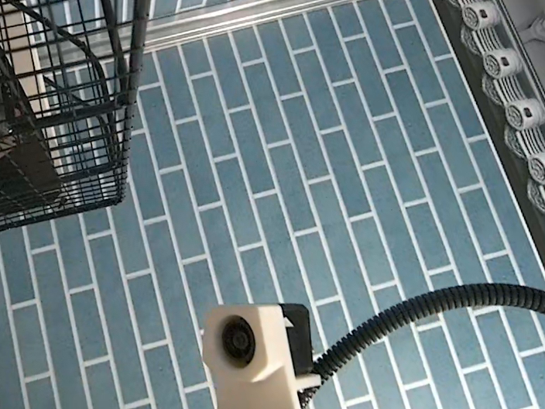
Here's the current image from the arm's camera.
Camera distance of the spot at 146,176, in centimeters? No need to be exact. Its depth is about 73 cm.
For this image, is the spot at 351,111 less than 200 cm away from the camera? Yep.
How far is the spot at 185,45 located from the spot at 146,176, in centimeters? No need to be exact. Close to 20 cm.
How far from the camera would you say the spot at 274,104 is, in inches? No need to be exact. 32 in, roughly.
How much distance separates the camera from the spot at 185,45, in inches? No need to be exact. Maybe 31 in.
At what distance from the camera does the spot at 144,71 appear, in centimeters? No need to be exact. Close to 76 cm.
